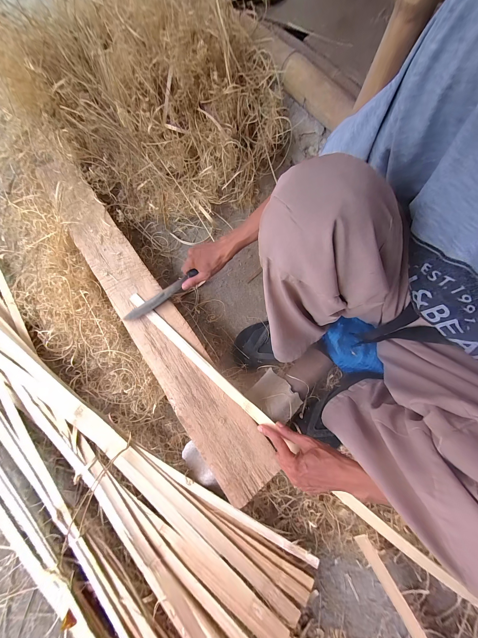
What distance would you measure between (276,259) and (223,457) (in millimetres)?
409

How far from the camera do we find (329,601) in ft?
1.559

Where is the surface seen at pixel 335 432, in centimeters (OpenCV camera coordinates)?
(17.4, 20.4, 39.8)

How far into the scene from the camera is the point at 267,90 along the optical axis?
63.4cm

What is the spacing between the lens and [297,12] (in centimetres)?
68.1

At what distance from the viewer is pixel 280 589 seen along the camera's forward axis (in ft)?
1.350

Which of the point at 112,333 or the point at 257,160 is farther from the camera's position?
the point at 257,160

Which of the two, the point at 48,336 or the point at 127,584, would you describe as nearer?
the point at 127,584

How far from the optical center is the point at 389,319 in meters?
0.365

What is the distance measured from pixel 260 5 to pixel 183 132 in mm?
431

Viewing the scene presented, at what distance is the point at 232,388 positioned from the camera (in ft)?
1.510

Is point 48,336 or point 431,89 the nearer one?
point 431,89

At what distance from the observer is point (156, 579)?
1.436 ft

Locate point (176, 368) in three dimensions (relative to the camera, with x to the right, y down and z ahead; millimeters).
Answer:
(-141, 111, 499)

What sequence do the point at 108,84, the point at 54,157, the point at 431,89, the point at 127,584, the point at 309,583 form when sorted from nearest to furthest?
the point at 431,89, the point at 309,583, the point at 127,584, the point at 108,84, the point at 54,157

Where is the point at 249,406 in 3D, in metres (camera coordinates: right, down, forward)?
(0.020, 0.177, 0.446)

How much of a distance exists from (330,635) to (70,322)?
0.924 m

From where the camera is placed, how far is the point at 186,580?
1.417ft

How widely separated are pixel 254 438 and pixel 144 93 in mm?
930

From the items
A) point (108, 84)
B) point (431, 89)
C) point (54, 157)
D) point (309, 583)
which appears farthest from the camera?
point (54, 157)

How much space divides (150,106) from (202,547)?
1072 millimetres

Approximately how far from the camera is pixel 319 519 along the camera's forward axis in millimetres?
496

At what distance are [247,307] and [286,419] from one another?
31.1cm
